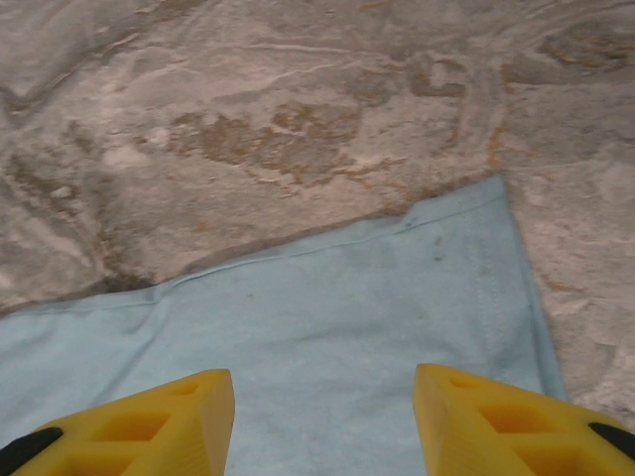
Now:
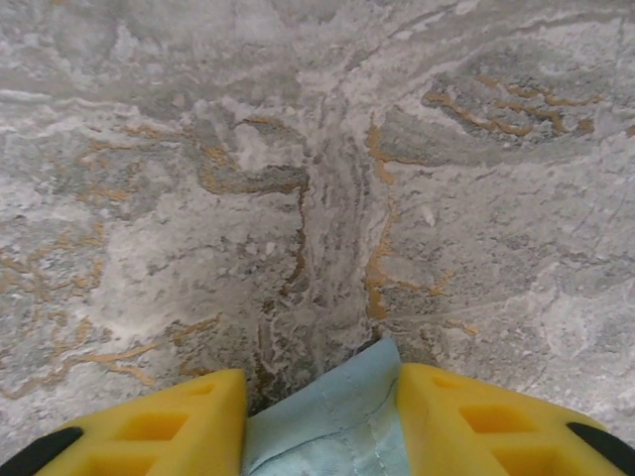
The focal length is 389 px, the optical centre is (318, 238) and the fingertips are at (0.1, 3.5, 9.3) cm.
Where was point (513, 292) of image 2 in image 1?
[580, 158]
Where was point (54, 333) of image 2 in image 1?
[330, 159]
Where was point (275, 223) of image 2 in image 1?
[444, 112]
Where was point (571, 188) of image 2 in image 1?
[629, 99]
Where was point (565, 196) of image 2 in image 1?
[623, 103]
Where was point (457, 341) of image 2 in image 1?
[539, 184]
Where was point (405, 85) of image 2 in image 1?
[526, 42]
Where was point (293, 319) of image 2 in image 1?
[446, 162]
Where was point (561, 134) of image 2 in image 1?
[624, 66]
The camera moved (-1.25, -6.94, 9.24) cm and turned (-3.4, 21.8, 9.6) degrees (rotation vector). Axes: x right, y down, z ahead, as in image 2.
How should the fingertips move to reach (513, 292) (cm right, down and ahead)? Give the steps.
Match in image 1: (580, 158)
Lens distortion: small
Corrected for the turn = (580, 158) rotated by (3.4, -21.8, -9.6) degrees = (389, 121)
Shift in y = 121 − 292 = -171 px
Pixels from centre = 121 − 238 = -117 px
Depth = (focal length × move down − pixels from centre × move ahead) ÷ shift = (389 × (-6.94) − (-117) × 9.24) ÷ (-171) = (-2699.66 − (-1081.08)) ÷ (-171) = -1618.58 ÷ (-171) = 9.5 cm
Right of the camera = (x − centre x) × depth ÷ focal length = (513 − 318) × 9.5 ÷ 389 = 4.8 cm
Down from the camera = (y − centre y) × depth ÷ focal length = (292 − 238) × 9.5 ÷ 389 = 1.3 cm
Offset = (right, down, depth) − fingertips = (4.8, 1.3, 9.5) − (0.1, 3.5, 9.3) = (4.7, -2.2, 0.2) cm
Between the fingers? no
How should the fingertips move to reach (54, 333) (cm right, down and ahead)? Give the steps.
Match in image 1: (330, 159)
Lens distortion: small
Corrected for the turn = (330, 159) rotated by (3.4, -21.8, -9.6) degrees = (159, 140)
Shift in y = 140 − 333 = -193 px
Pixels from centre = 140 − 238 = -98 px
Depth = (focal length × move down − pixels from centre × move ahead) ÷ shift = (389 × (-6.94) − (-98) × 9.24) ÷ (-193) = (-2699.66 − (-905.52)) ÷ (-193) = -1794.14 ÷ (-193) = 9.3 cm
Right of the camera = (x − centre x) × depth ÷ focal length = (54 − 318) × 9.3 ÷ 389 = -6.3 cm
Down from the camera = (y − centre y) × depth ÷ focal length = (333 − 238) × 9.3 ÷ 389 = 2.3 cm
Offset = (right, down, depth) − fingertips = (-6.3, 2.3, 9.3) − (0.1, 3.5, 9.3) = (-6.4, -1.2, 0.0) cm
Between the fingers? no
